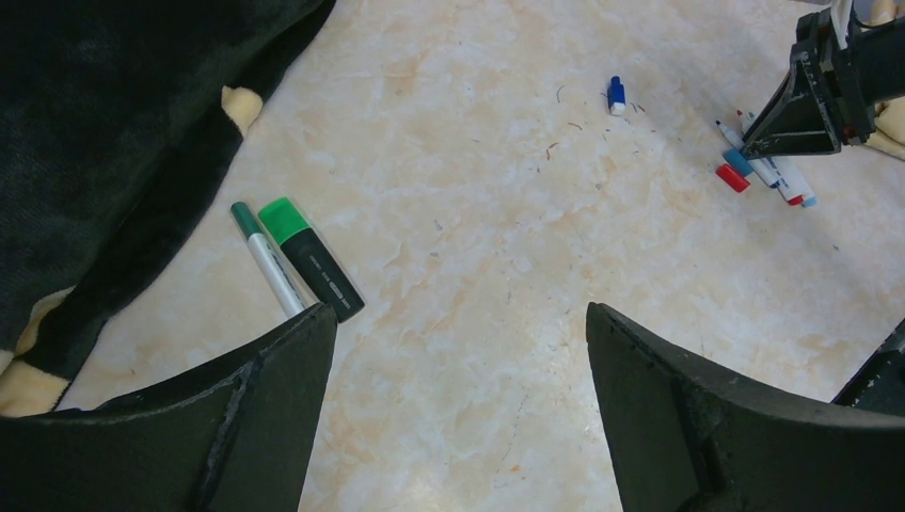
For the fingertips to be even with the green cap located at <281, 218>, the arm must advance sixteen centimetres.
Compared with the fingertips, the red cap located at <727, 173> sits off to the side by twenty-six centimetres right.
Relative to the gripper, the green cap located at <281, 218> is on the left.
